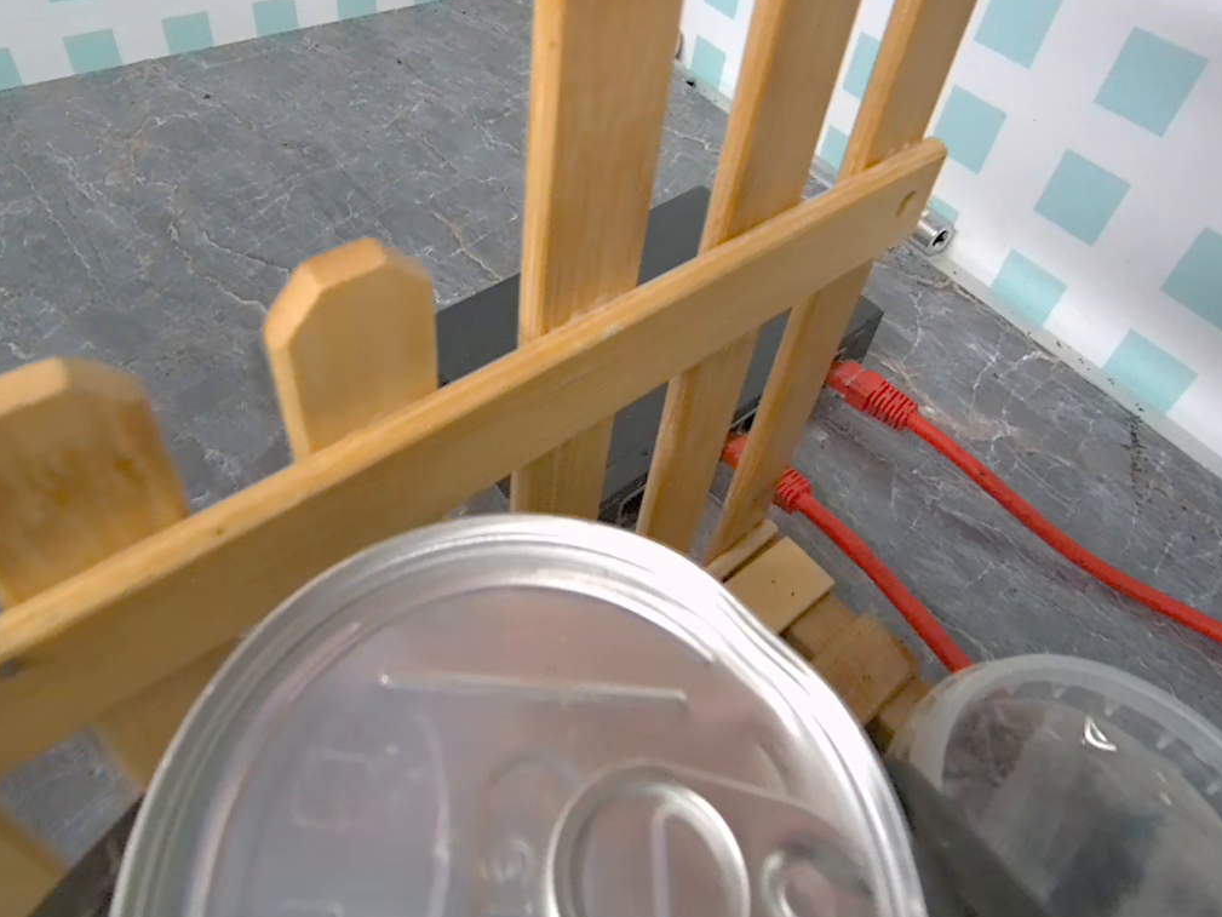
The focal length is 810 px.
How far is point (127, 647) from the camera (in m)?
0.101
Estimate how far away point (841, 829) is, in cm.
8.3
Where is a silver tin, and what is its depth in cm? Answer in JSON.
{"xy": [518, 873], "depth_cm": 8.4}
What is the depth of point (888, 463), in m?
0.301
